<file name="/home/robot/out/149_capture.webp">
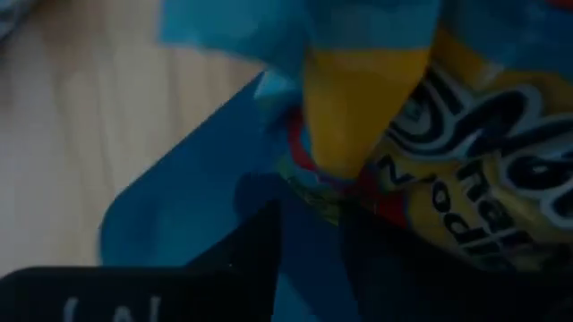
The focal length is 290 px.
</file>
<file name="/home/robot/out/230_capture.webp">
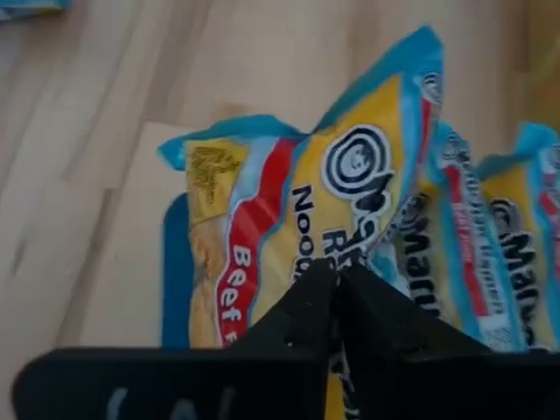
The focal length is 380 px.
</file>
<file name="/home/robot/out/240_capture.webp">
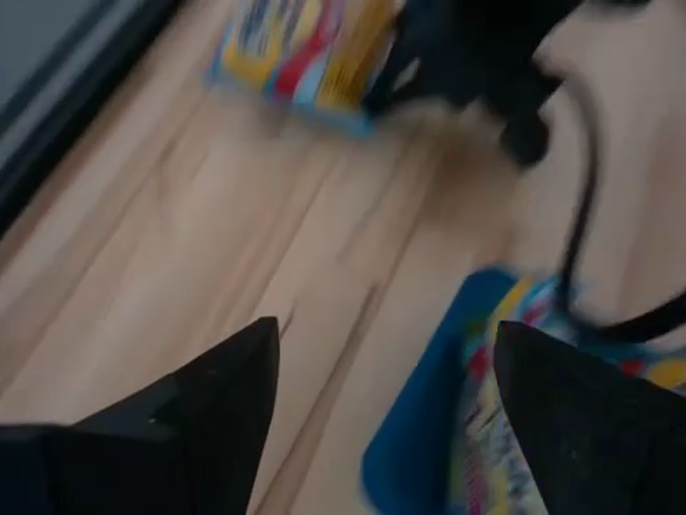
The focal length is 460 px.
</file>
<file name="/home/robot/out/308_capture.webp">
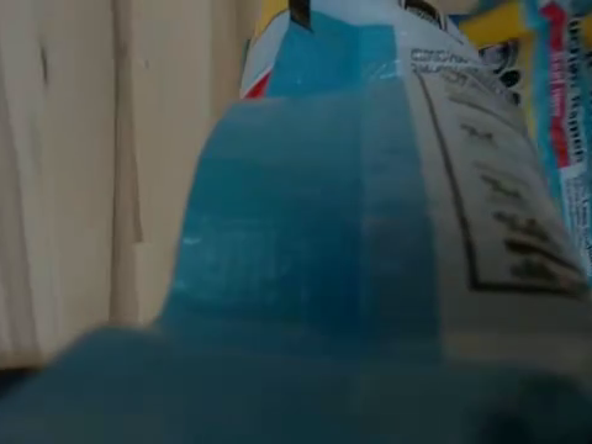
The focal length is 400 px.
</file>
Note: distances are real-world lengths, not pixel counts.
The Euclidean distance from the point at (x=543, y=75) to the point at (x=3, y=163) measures 32.7 cm.
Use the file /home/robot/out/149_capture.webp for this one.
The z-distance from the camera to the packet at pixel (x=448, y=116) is 6.4 cm.
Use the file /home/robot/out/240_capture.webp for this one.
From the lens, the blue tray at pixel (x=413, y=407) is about 26.3 cm away.
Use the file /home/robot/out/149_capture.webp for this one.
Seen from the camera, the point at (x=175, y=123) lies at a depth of 13.7 cm.
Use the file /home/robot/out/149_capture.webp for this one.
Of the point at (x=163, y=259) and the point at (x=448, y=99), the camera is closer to the point at (x=448, y=99).
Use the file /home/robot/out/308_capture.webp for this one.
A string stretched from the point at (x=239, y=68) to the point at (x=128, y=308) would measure 17.5 cm.
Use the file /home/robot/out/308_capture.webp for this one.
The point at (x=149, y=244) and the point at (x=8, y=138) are 9.8 cm apart.
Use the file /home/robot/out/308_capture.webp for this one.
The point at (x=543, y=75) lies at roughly 23.2 cm from the camera.
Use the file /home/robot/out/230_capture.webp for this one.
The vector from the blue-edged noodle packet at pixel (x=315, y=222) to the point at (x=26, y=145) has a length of 22.1 cm.
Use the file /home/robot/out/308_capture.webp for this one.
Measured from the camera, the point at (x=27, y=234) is 25.9 cm away.
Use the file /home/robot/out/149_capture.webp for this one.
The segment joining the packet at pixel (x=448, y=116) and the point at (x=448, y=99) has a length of 0.4 cm.
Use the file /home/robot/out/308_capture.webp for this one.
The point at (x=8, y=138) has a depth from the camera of 24.1 cm.
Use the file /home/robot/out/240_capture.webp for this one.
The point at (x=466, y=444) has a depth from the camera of 24.4 cm.
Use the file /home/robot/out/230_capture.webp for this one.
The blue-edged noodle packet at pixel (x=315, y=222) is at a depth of 12.0 cm.
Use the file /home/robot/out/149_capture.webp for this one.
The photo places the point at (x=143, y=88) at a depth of 13.7 cm.
